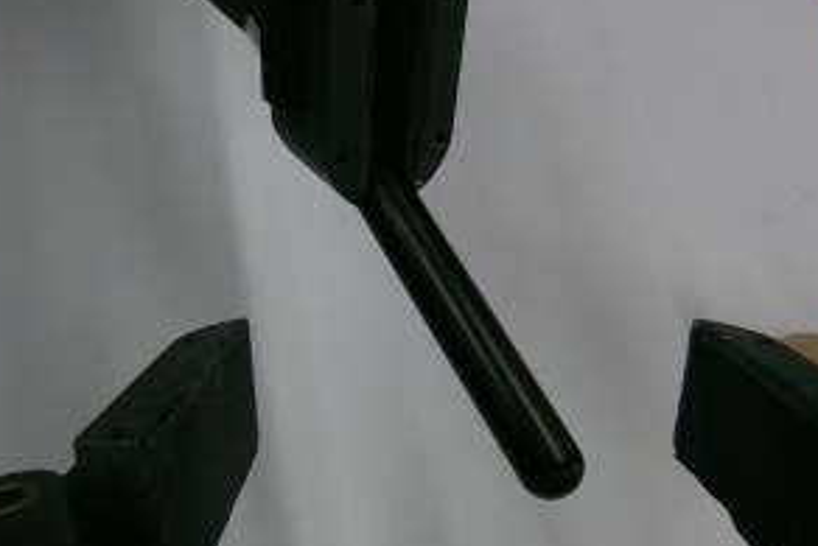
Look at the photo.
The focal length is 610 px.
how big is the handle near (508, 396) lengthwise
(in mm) Roughly 72 millimeters.
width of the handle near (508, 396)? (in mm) It's about 11 millimeters across.
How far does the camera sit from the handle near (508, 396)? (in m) Depth: 0.108 meters.
